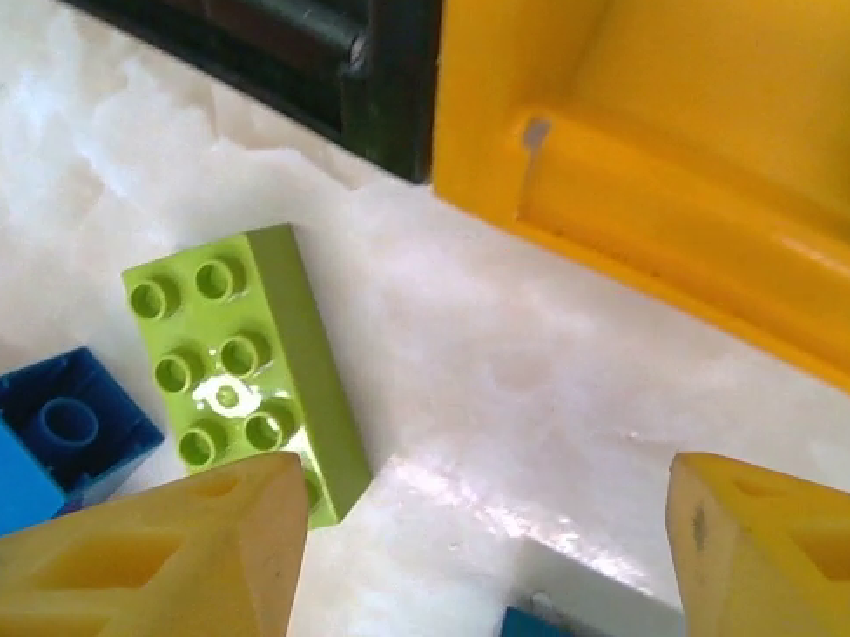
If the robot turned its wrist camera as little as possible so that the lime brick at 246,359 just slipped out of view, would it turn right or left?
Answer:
right
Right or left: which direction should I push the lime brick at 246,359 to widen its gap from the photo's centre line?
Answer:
left
